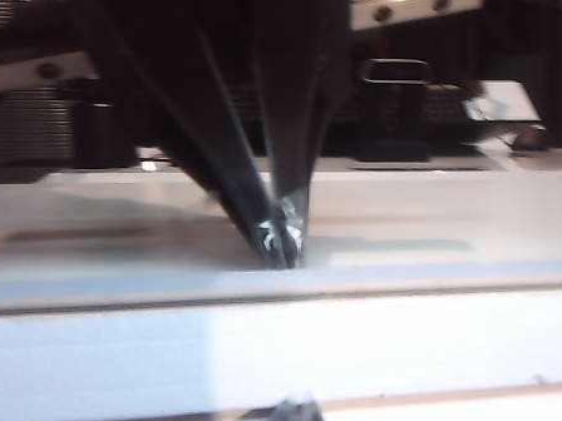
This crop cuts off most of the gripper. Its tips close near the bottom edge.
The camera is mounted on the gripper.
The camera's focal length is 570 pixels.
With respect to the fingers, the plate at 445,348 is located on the right.
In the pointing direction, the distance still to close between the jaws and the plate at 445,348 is 0.011 meters.
